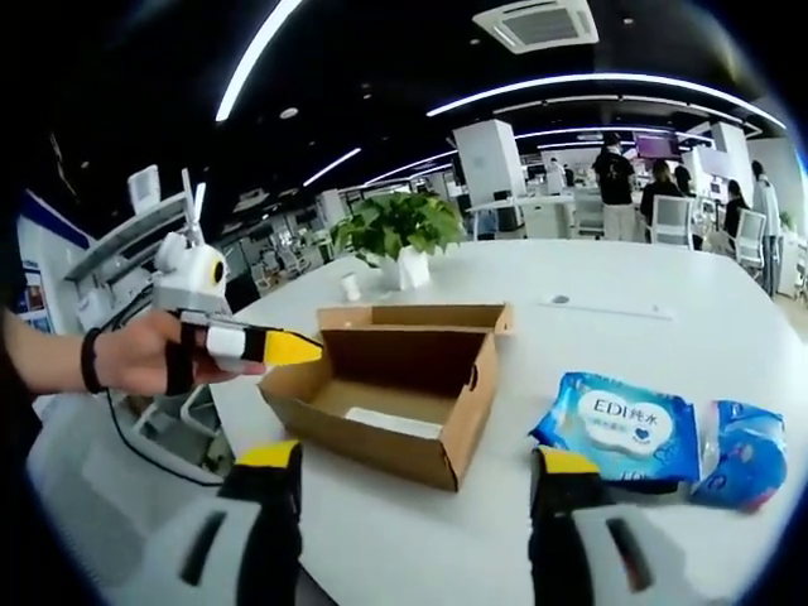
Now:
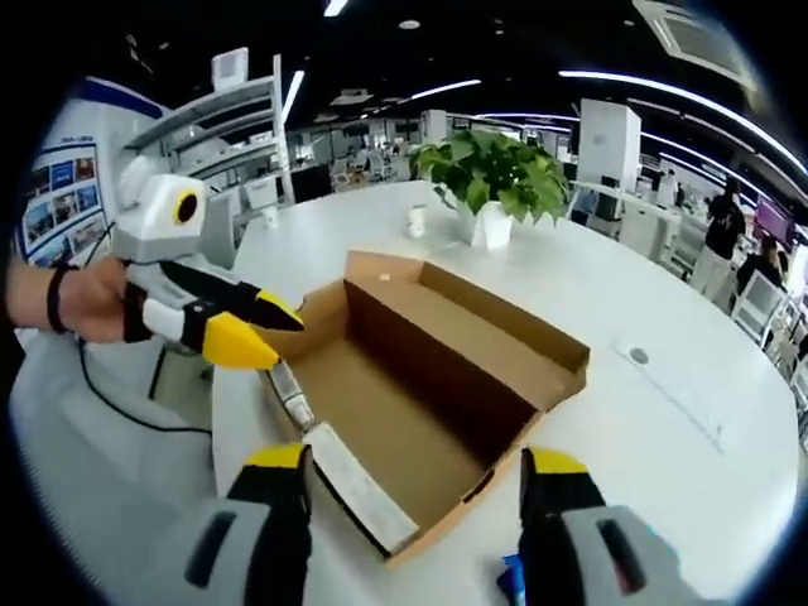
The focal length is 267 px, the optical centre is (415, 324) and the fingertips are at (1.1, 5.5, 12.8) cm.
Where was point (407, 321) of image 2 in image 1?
[379, 331]
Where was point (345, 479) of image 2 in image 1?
[379, 422]
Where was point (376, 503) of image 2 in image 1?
[408, 424]
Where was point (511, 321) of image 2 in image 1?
[450, 316]
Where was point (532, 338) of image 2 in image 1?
[469, 319]
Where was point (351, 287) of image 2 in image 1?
[329, 333]
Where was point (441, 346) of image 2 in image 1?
[408, 334]
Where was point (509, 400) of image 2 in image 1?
[465, 339]
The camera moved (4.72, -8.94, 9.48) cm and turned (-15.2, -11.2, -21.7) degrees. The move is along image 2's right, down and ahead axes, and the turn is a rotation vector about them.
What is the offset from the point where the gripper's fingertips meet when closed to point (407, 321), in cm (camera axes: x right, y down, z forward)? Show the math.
Same point in image 1: (379, 331)
Lens distortion: small
Corrected for the turn = (379, 331) rotated by (15.2, 11.2, 21.7) degrees = (444, 256)
Disparity in y = 256 - 321 = -65 px
Pixels from centre = 256 - 324 = -68 px
Depth = (focal length * move down - pixels from centre * move ahead) / disparity = (267 * (-8.94) - (-68) * 9.48) / (-65) = (-2386.98 - (-644.64)) / (-65) = -1742.34 / (-65) = 26.8 cm
Right of the camera = (x - centre x) * depth / focal length = (407 - 415) * 26.8 / 267 = -0.8 cm
Down from the camera = (y - centre y) * depth / focal length = (321 - 324) * 26.8 / 267 = -0.3 cm
Offset = (right, down, depth) - fingertips = (-0.8, -0.3, 26.8) - (1.1, 5.5, 12.8) = (-1.9, -5.8, 14.0) cm
If I closed now, would that point be between the fingertips? no
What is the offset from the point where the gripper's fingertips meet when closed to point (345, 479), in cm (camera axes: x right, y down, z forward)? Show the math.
Same point in image 1: (379, 422)
Lens distortion: too large to triangulate
Estimated depth: about 16.5 cm
Right of the camera: about -5.1 cm
Down from the camera: about 11.2 cm
Offset = (right, down, depth) - fingertips = (-5.1, 11.2, 16.5) - (1.1, 5.5, 12.8) = (-6.2, 5.7, 3.7) cm
If I closed now, would that point be between the fingertips? no
